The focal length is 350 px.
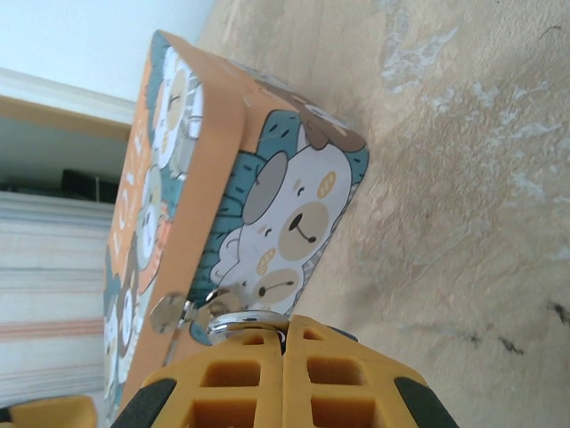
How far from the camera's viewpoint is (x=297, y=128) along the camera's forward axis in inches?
4.86

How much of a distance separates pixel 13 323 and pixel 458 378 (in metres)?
0.80

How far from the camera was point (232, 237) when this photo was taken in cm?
13.2

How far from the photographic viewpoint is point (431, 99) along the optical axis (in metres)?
0.12

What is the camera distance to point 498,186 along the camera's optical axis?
99 mm

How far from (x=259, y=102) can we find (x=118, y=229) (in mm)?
142

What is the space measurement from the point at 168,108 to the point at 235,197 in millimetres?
45

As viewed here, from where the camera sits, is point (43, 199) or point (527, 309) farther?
point (43, 199)

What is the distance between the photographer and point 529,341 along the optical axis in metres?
0.09

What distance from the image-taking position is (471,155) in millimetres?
107

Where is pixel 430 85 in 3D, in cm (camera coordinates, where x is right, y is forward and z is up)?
(5.2, 12.2, 4.4)

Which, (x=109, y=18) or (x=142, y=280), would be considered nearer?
(x=142, y=280)

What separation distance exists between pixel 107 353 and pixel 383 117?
0.628 ft

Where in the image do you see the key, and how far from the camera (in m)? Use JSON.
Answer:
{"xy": [239, 321], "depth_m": 0.081}

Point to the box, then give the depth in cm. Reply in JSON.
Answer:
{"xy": [223, 179], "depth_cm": 11.5}

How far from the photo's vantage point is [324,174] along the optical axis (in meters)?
0.14

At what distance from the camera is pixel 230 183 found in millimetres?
119

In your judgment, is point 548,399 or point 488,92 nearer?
point 548,399

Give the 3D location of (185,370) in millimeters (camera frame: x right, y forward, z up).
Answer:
(-19, 67, -30)
